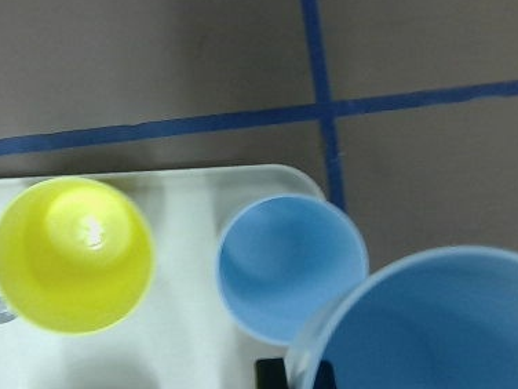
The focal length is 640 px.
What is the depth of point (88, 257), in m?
0.354
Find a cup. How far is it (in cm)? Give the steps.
Location: (70, 247)
Opposite edges: (72, 177), (72, 333)
Size in the image = 333 - 177 = 156 px
Physical size ≈ 8.2 cm
Depth = focal length × physical size / size in the image = 640 × 8.2 / 156 = 33.6 cm
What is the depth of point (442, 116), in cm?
40.8
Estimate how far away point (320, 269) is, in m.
0.348
